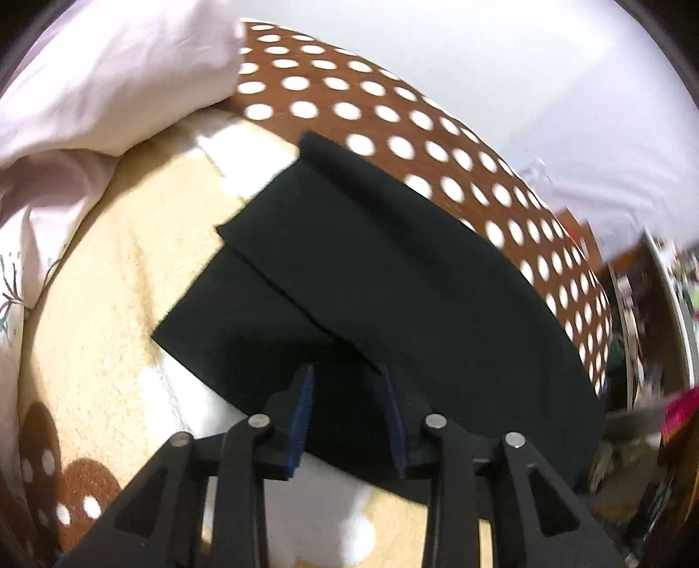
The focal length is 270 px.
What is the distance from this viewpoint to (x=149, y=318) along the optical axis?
0.417 ft

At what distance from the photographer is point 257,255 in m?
0.15

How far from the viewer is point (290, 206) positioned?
0.17 m

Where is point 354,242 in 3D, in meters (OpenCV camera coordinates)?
(0.006, -0.038, 0.171)

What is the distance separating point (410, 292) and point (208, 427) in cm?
14.9

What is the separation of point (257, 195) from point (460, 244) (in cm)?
14.9

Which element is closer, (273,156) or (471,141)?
(273,156)

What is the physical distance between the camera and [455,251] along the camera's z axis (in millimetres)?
183

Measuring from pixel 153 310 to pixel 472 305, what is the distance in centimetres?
21.5

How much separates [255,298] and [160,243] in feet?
0.25

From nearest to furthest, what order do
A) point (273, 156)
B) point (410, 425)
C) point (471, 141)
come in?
point (410, 425)
point (273, 156)
point (471, 141)

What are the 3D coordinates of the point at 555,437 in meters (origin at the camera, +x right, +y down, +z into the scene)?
(0.220, 0.143, 0.188)

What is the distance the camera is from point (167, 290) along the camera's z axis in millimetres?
136

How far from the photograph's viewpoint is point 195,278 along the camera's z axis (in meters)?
0.14

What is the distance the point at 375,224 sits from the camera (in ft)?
0.58

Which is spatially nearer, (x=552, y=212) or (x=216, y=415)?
(x=216, y=415)

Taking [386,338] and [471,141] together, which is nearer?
[386,338]

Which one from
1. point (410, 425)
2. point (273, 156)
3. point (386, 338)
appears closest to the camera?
point (410, 425)

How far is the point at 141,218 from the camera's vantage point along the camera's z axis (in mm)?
139

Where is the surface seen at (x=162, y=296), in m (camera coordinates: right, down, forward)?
(-0.108, -0.003, 0.134)

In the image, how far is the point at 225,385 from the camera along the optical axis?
130 mm

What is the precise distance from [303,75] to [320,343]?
266 millimetres

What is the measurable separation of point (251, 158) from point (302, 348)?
147 millimetres
